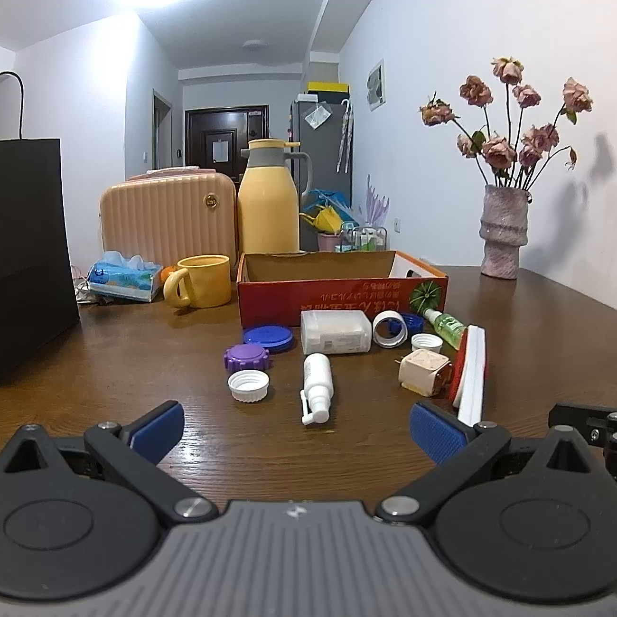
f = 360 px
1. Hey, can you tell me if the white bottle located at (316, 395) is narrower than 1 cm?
no
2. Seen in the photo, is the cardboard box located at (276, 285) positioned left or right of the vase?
left
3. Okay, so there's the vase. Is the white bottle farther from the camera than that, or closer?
closer
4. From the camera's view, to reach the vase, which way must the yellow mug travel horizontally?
right
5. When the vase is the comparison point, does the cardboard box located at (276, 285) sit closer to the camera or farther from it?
closer
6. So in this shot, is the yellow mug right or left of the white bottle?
left
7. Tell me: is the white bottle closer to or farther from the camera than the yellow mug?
closer
